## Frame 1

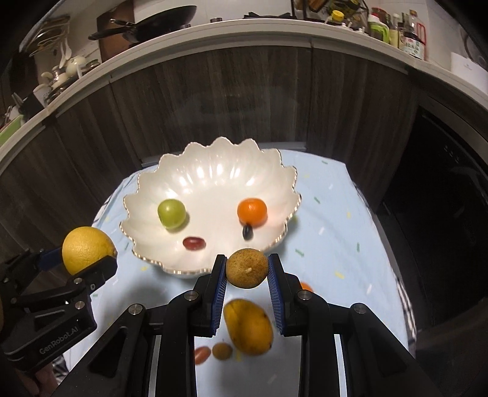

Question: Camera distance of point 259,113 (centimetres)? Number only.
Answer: 49.4

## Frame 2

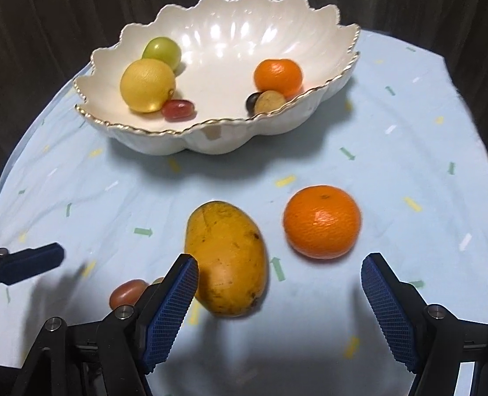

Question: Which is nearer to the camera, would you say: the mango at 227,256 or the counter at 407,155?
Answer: mango

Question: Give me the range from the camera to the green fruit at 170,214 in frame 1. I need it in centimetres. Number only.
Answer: 27.4

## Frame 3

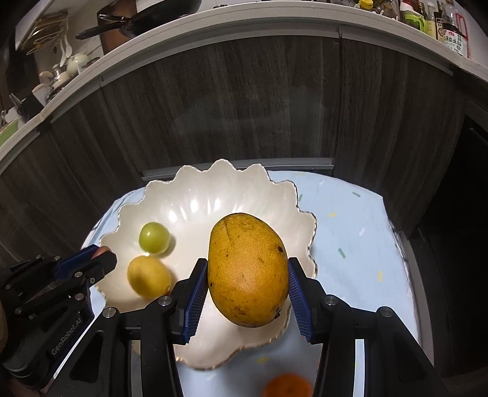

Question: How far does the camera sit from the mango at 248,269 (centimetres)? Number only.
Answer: 9.6

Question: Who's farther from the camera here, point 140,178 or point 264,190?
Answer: point 140,178

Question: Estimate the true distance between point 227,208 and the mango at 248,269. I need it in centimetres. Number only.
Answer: 21.2

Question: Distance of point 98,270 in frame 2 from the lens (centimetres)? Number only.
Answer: 17.9

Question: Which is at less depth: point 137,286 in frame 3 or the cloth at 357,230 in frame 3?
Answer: point 137,286 in frame 3

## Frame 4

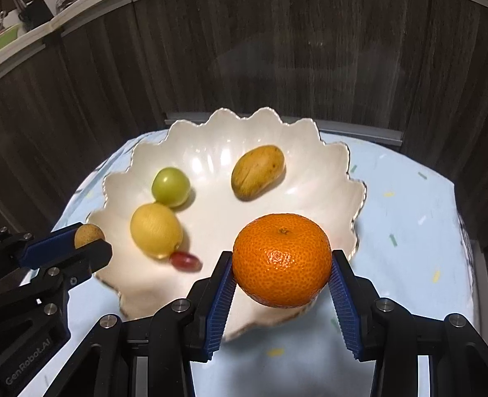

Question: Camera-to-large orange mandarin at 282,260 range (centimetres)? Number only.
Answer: 9.8

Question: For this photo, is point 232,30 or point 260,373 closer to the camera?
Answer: point 260,373

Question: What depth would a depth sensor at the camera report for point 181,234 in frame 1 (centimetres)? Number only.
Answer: 29.5

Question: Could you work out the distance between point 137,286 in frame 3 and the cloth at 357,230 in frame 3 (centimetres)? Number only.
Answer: 30.4

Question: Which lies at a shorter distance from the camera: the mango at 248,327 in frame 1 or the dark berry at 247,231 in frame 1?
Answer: mango

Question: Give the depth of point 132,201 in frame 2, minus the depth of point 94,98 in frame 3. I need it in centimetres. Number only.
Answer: -18.3

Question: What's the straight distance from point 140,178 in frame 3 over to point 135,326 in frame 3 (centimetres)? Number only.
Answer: 62.7

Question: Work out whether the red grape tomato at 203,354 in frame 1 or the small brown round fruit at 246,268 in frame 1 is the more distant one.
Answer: red grape tomato

